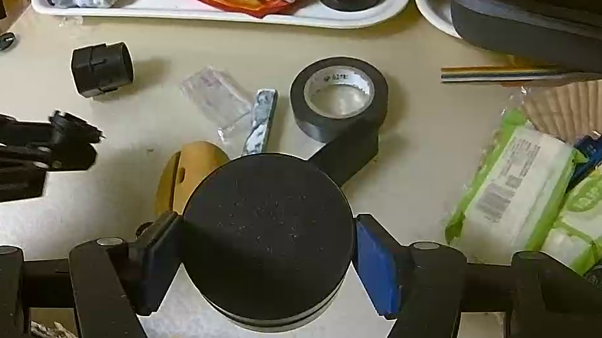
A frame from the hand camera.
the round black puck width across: 4.8 centimetres
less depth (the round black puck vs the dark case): the round black puck
